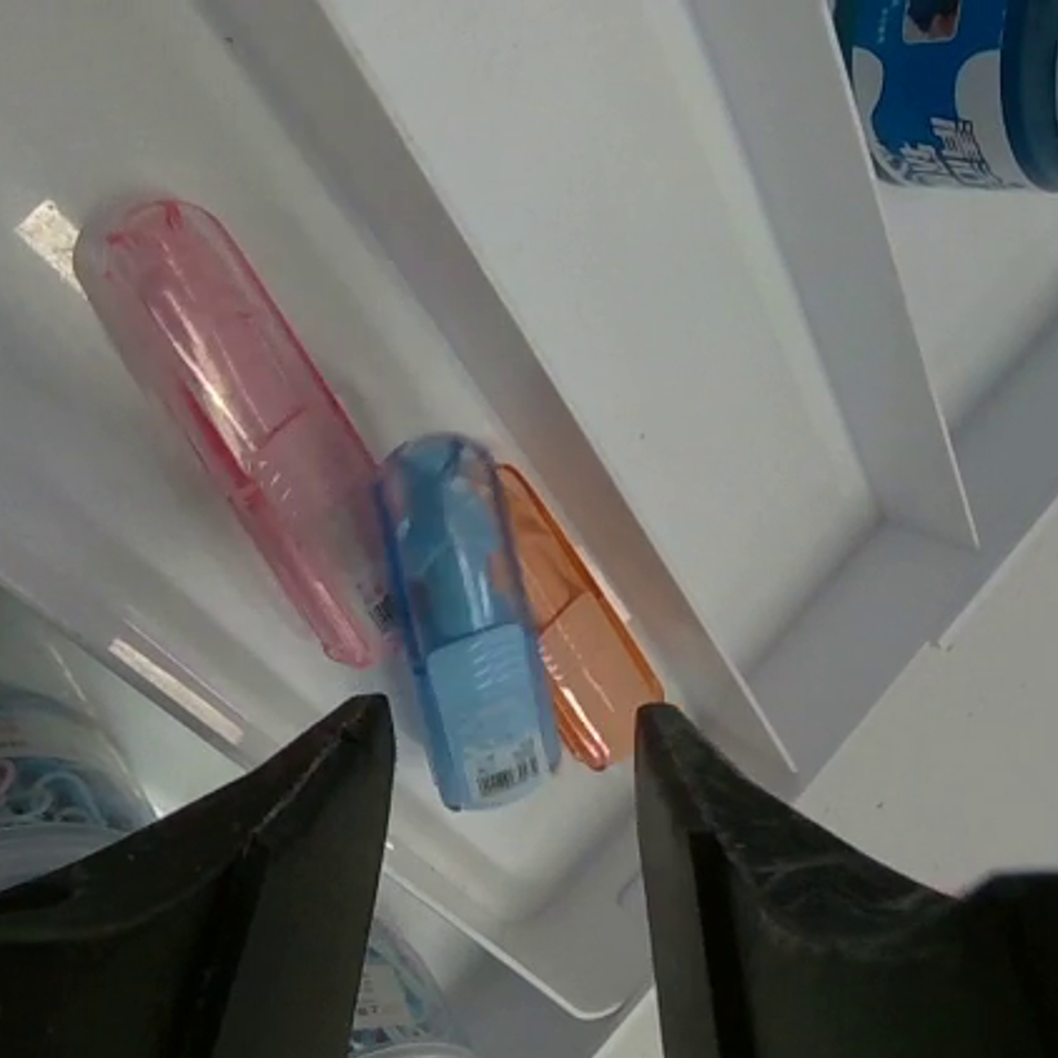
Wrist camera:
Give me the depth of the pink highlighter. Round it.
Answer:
15 cm.
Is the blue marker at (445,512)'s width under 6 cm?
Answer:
Yep.
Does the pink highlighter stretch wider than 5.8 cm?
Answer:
Nope.
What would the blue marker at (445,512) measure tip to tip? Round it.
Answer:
8 cm.
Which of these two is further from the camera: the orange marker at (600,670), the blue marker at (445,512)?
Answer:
The orange marker.
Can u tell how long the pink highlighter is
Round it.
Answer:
8 cm.
